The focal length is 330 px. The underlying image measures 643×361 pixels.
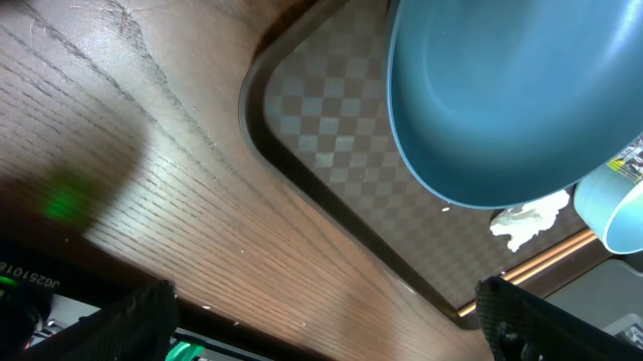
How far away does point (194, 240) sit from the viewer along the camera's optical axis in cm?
23.7

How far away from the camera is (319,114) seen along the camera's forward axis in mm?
204

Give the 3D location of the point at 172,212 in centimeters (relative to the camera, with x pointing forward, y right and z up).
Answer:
(21.9, -10.2, -2.0)

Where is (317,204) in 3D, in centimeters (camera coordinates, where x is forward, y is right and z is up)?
(23.5, -0.4, -1.6)

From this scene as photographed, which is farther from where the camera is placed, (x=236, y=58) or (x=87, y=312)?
(x=87, y=312)

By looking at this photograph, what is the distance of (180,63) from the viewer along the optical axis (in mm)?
170

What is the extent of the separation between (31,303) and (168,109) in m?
0.146

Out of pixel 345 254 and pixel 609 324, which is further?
pixel 609 324

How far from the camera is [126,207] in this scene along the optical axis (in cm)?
20.9

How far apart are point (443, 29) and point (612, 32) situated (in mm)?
116

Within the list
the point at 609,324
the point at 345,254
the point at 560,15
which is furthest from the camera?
the point at 609,324

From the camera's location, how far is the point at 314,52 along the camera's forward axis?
0.183 meters

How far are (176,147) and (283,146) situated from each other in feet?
0.212

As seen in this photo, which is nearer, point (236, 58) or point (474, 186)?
point (236, 58)

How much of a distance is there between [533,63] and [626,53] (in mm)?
54

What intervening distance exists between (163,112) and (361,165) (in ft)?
0.427

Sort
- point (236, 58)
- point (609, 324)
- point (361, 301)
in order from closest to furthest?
point (236, 58) < point (361, 301) < point (609, 324)

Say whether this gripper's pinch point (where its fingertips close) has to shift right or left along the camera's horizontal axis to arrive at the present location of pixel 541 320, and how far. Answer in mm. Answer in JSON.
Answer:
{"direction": "right", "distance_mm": 45}

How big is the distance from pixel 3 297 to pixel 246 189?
0.149 meters

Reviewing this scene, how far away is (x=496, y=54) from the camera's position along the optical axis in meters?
0.207

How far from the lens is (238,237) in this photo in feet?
0.801

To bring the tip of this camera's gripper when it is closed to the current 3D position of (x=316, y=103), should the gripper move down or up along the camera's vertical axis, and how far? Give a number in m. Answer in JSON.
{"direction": "up", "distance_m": 0.081}

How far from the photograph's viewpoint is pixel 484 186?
0.720ft

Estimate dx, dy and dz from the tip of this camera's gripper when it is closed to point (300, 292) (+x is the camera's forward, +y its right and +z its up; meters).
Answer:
(0.202, -0.020, -0.067)

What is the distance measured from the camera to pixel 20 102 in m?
0.164

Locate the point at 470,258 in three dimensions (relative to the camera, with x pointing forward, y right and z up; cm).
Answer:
(32.8, 14.8, -7.7)

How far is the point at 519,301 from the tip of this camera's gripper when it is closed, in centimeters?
5.1
